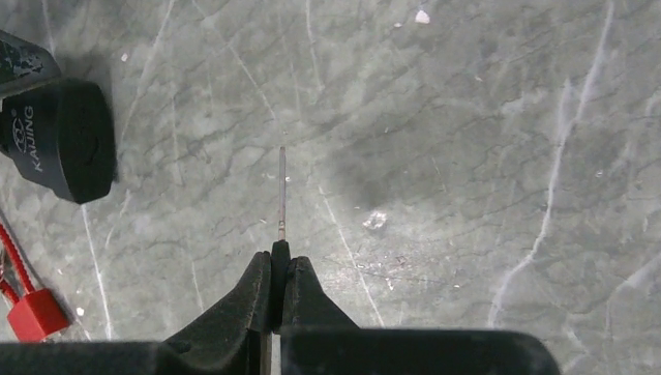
How far is the surface at (364, 334) from where the picture was taken? Use m. -> around 0.034m
What's the distance from my viewpoint to the surface at (300, 80)? Use m. -> around 0.172m
Estimate how far from the lens the surface at (352, 303) is. Use m. -> around 0.192m
Give the depth of the surface at (629, 106) relative to the camera. Use m. -> around 0.135m
What's the depth of the surface at (204, 231) in this frame? Use m. -> around 0.214m
Where along the depth axis is the surface at (291, 298), counting from the camera? Use m. -> around 0.100m
